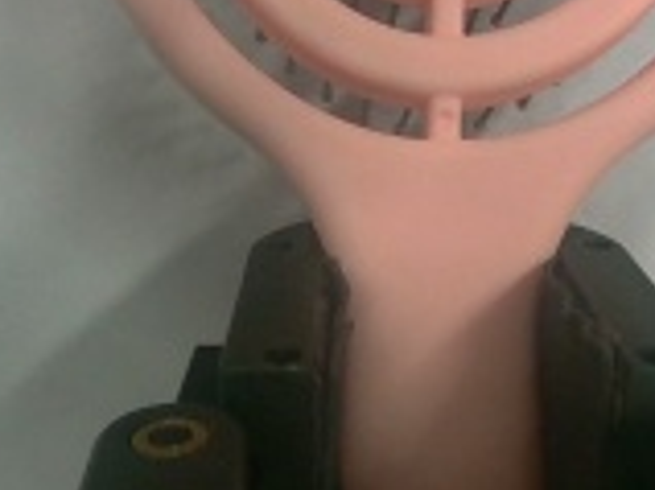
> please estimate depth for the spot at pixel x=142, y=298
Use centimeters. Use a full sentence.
The camera is separated from the spot at pixel x=142, y=298 by 11.9 centimeters.
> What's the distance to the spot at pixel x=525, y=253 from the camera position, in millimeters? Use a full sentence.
Seen from the camera, the spot at pixel x=525, y=253 lies at a depth of 80 millimeters.
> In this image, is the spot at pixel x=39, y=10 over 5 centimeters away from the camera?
yes
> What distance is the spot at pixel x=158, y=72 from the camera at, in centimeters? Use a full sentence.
In this image, the depth of the spot at pixel x=158, y=72 is roughly 12.2 centimeters.
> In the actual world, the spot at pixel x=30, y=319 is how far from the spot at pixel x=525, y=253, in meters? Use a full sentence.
The distance separating the spot at pixel x=30, y=319 and the spot at pixel x=525, y=253 is roughly 0.069 meters.
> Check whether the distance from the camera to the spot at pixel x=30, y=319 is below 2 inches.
no
